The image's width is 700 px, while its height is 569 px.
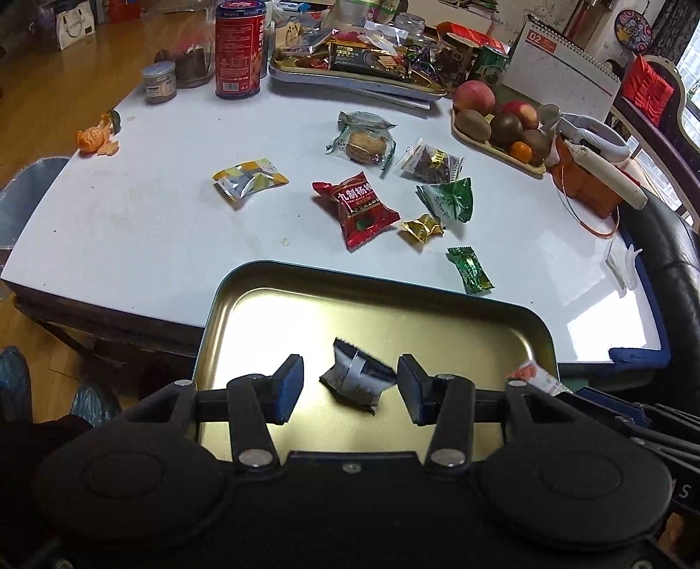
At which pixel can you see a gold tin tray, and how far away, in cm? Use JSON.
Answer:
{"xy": [394, 285], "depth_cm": 26.7}

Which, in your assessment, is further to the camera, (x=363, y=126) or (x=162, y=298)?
(x=363, y=126)

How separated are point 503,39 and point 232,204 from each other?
2.640 meters

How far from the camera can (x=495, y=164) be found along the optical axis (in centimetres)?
46.6

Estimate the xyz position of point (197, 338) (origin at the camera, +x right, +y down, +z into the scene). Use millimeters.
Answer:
(-137, 47, 262)

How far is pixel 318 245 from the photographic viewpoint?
315mm

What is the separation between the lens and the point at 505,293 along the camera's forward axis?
335mm

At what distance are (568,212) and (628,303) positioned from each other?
18.6cm

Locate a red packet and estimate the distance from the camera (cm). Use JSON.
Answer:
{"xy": [357, 210], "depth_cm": 31.1}

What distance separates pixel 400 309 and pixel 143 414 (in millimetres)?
235

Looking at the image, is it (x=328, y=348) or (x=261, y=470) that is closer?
(x=261, y=470)

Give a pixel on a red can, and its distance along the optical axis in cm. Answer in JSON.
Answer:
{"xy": [239, 48], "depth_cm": 35.0}

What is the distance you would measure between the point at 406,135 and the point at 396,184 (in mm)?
123

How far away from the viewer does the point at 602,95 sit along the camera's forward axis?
0.444 metres

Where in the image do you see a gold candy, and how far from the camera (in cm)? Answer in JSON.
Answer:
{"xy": [422, 228], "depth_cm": 33.3}

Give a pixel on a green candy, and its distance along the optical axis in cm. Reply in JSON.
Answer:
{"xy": [470, 269], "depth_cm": 32.4}

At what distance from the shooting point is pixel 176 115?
15.11 inches

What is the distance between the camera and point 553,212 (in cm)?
44.1

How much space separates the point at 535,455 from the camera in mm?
54

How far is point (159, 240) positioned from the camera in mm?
282

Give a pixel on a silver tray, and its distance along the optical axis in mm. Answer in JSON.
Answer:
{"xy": [350, 83], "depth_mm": 442}

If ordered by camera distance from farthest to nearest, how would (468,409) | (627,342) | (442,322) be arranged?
(627,342) > (442,322) > (468,409)

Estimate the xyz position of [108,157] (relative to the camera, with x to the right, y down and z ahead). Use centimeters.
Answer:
(-32.9, -17.2, 32.3)
